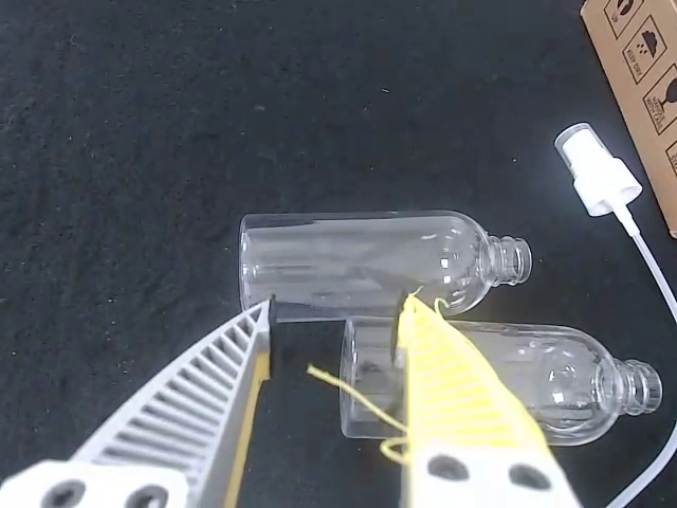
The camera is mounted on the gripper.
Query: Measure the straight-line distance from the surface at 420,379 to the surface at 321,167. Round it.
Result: 15 centimeters
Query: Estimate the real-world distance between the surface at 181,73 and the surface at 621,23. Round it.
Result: 24 centimeters
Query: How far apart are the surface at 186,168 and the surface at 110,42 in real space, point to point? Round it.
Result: 10 centimeters
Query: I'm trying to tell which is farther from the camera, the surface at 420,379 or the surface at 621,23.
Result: the surface at 621,23
